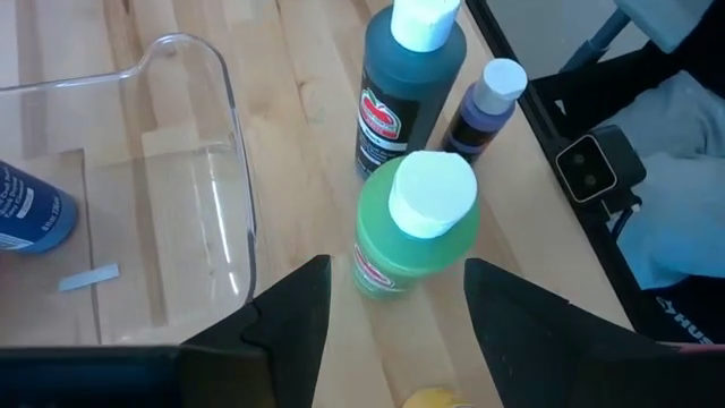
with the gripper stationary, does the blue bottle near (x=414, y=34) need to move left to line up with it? yes
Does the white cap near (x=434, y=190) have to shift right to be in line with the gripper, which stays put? no
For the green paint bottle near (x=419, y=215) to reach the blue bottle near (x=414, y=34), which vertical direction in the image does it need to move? up
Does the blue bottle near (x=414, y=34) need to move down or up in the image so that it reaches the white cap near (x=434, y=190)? down
